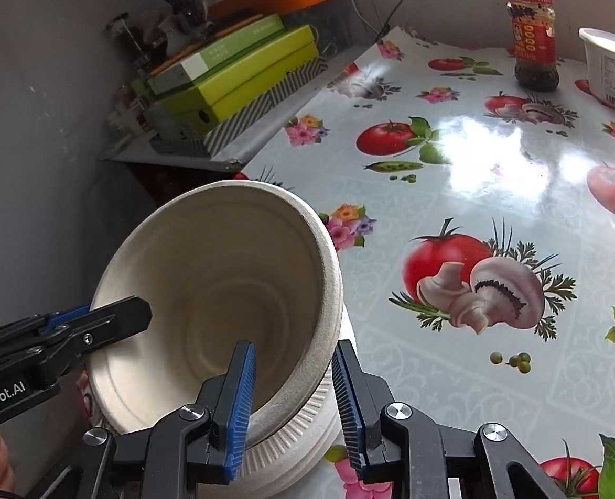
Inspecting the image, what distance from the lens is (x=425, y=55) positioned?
18.35 inches

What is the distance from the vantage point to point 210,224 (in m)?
0.17

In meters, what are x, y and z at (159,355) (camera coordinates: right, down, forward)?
(-0.082, 0.059, 0.159)

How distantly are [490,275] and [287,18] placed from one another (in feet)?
1.96

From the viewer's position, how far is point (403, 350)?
0.18 metres

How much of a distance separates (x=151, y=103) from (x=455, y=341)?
882mm

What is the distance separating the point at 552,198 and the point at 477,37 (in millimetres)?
477

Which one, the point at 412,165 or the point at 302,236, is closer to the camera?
the point at 302,236

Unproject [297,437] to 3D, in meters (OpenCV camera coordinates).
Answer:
(-0.004, 0.090, 0.136)

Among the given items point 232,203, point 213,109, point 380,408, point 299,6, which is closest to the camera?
point 380,408

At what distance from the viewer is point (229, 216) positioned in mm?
166

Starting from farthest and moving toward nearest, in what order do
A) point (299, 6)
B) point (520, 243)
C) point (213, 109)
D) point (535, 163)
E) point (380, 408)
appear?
point (299, 6) > point (213, 109) > point (535, 163) > point (520, 243) > point (380, 408)

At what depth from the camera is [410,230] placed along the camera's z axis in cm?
23.6

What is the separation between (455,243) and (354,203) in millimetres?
96

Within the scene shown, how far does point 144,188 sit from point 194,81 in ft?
2.23

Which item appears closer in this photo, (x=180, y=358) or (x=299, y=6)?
(x=180, y=358)

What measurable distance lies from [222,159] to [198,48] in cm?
24.5

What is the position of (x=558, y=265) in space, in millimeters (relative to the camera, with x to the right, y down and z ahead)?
(170, 8, 169)

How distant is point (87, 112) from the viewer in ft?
2.54

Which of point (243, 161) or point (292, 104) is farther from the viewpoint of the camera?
point (292, 104)

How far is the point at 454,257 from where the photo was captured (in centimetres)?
20.6

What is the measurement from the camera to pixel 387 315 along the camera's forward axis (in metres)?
0.20

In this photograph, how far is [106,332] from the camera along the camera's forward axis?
12.4 centimetres
